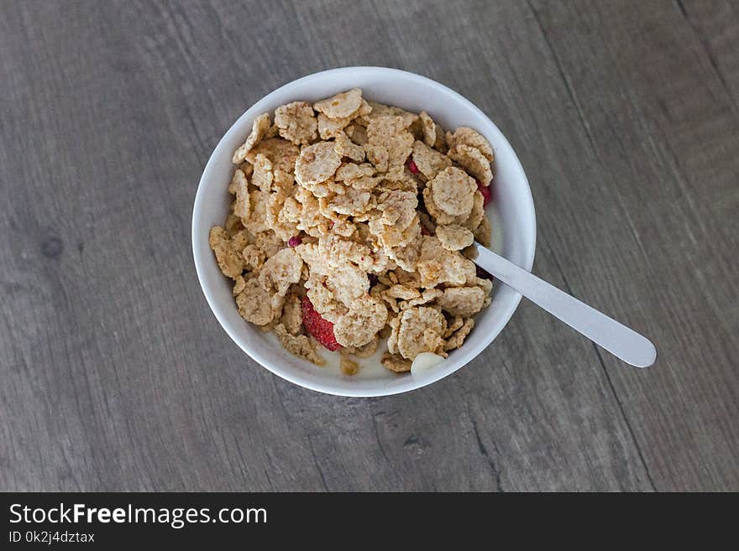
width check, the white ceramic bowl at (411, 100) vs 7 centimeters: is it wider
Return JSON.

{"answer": true}

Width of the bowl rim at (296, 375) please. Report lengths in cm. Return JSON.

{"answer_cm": 15.3}

